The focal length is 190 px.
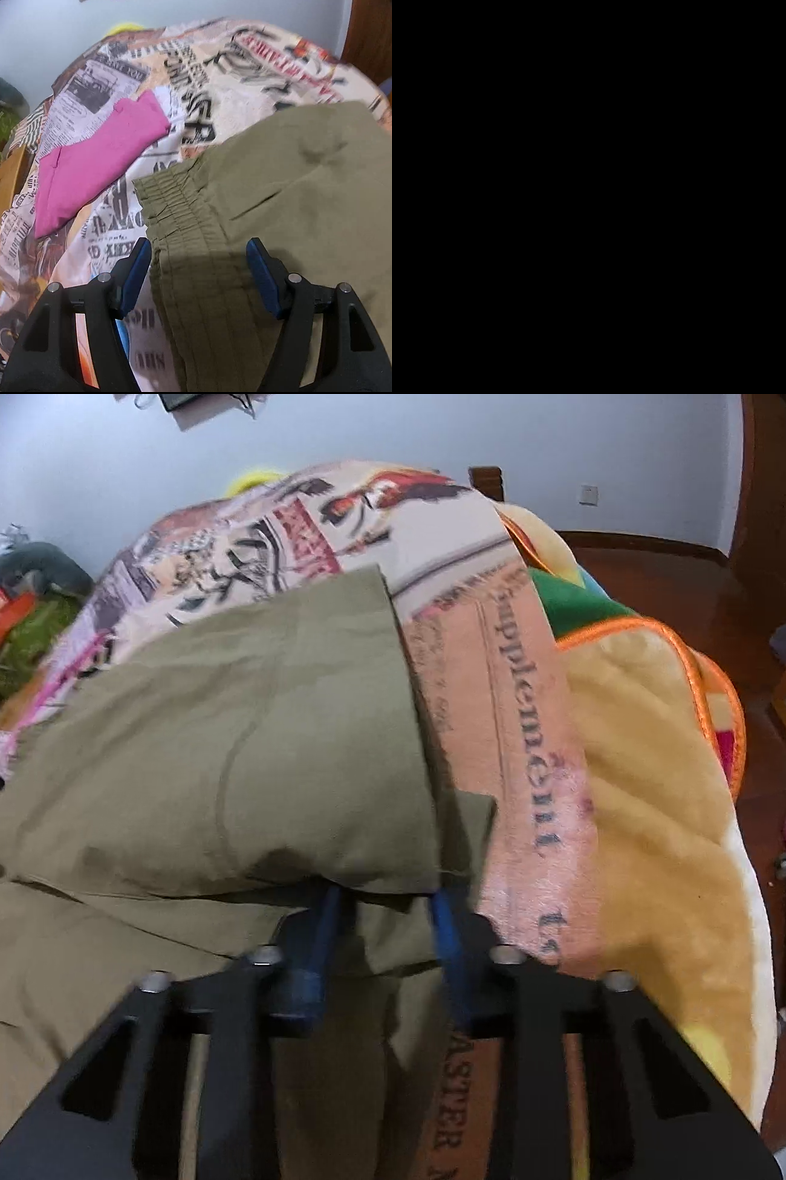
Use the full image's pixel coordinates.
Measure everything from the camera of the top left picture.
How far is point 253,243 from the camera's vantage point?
0.324ft

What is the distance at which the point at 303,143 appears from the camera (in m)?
0.168

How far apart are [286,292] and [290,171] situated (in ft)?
0.392

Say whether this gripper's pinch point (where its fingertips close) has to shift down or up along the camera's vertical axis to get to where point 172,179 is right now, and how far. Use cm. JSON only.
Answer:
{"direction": "up", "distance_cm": 4.9}

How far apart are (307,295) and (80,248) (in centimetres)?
18.9

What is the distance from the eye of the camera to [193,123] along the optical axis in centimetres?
20.2

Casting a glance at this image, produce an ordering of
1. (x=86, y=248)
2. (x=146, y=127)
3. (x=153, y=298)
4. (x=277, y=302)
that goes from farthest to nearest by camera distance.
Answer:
1. (x=146, y=127)
2. (x=86, y=248)
3. (x=153, y=298)
4. (x=277, y=302)

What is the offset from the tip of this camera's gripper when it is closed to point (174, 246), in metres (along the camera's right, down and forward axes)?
(-0.017, 0.003, 0.002)

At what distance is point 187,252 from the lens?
0.416ft

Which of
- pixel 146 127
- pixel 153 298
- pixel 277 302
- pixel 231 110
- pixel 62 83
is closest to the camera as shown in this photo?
pixel 277 302

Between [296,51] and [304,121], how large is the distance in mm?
238

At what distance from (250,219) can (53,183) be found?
0.938 feet

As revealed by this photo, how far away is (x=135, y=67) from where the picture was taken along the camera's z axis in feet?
1.046

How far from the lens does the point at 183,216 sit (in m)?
0.150

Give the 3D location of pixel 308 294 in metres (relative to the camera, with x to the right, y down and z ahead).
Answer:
(0.048, 0.042, 0.060)

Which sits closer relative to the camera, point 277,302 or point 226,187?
point 277,302

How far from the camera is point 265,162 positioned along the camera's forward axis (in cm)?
16.6

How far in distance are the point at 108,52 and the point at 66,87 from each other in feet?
0.473

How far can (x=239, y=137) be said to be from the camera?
7.35 inches

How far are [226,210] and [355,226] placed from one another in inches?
4.06

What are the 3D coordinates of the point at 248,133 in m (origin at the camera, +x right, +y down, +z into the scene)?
(0.056, -0.067, 0.186)

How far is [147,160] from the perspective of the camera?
18.5 cm

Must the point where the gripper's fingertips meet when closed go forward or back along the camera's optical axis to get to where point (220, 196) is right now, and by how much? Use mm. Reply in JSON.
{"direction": "forward", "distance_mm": 26}

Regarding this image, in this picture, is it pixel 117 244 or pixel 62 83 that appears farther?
pixel 62 83

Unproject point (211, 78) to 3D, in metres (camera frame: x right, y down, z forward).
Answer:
(0.029, -0.215, 0.289)

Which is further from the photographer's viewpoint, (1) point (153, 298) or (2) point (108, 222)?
(2) point (108, 222)

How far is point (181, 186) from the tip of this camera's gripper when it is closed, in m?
0.058
